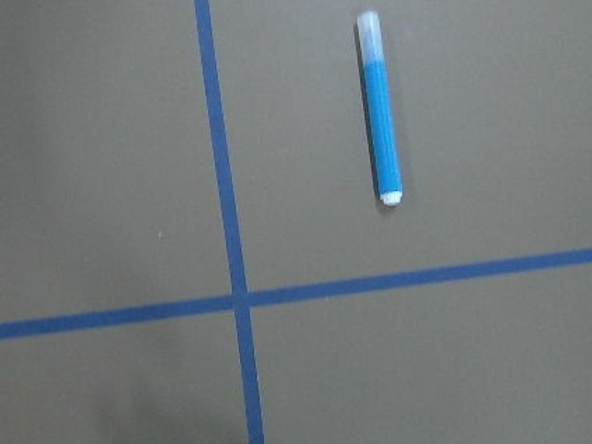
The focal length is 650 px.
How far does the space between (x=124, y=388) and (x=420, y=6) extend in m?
0.339

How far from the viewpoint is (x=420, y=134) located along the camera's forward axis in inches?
18.29

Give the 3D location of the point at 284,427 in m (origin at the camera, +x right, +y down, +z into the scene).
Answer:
(-0.008, 0.135, 0.423)

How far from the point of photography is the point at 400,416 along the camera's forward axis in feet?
1.425

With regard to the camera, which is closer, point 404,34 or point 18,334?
point 18,334

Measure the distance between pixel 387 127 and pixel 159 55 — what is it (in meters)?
0.165

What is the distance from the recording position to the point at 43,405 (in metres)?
0.405

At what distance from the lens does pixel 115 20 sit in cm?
44.5

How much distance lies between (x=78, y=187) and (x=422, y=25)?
270 millimetres

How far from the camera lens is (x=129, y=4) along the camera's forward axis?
44.8 cm

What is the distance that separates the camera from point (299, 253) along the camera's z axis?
17.34 inches

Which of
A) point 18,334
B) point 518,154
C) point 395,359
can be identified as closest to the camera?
point 18,334

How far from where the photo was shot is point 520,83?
0.481 meters

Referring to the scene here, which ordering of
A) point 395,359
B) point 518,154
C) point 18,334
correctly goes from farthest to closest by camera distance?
point 518,154, point 395,359, point 18,334

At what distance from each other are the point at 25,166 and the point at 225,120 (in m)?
0.135

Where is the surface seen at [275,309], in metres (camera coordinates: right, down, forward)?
(-0.014, 0.058, 0.433)

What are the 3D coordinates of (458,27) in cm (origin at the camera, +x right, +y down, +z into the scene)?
(12.0, -14.4, 48.0)

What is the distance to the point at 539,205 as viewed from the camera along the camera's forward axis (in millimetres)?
469

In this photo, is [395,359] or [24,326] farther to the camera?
[395,359]

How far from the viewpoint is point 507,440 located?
0.442 meters

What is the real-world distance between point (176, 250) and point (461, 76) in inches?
9.47

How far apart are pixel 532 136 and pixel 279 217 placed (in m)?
0.196

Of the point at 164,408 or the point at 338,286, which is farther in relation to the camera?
the point at 338,286
